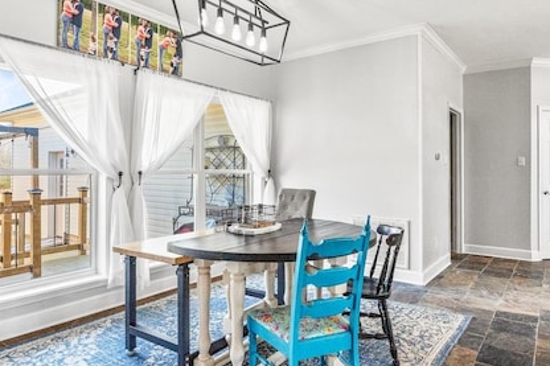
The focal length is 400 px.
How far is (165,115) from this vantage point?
3814 millimetres

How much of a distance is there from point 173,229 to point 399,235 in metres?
2.65

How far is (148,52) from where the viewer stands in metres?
3.72

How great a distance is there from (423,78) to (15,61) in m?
3.71

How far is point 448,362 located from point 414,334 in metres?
0.41

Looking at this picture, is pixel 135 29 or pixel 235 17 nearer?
pixel 235 17

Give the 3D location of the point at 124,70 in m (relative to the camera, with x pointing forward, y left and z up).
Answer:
(3.52, 1.34, 1.00)

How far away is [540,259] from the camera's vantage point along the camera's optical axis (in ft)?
17.5

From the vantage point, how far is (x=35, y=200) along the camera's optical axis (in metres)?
3.25

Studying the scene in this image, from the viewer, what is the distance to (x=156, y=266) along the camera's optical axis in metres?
3.91

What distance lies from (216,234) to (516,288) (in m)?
3.31

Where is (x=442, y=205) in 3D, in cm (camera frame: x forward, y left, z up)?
(482, -204, -27)

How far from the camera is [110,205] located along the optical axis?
346 centimetres

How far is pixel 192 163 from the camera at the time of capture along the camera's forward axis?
444 centimetres

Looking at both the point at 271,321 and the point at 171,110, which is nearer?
the point at 271,321

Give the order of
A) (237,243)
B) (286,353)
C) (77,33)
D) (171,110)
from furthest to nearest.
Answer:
(171,110) > (77,33) > (237,243) > (286,353)

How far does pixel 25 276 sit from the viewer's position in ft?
10.5

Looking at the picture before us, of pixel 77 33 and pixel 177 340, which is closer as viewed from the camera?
pixel 177 340

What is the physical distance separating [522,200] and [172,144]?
4652mm

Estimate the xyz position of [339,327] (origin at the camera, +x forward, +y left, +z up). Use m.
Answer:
(2.03, -0.33, -0.73)

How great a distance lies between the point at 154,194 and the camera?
4.08m

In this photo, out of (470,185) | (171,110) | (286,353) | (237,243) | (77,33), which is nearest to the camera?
(286,353)

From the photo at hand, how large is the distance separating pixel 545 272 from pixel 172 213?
4426 millimetres
